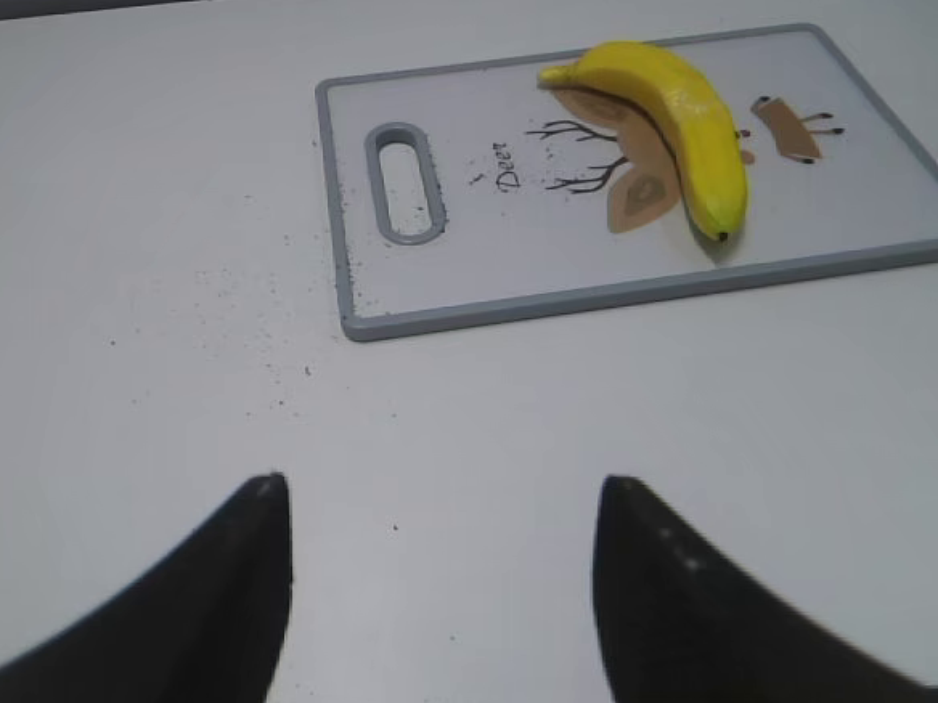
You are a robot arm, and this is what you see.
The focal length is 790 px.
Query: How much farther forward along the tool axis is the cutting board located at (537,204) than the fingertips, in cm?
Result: around 36.9 cm
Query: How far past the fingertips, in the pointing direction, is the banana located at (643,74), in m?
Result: around 0.410 m
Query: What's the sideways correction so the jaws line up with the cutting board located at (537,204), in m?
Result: right by 0.062 m
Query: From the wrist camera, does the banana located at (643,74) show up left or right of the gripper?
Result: right
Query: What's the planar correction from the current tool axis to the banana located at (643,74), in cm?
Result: right by 12.8 cm and up by 4.7 cm
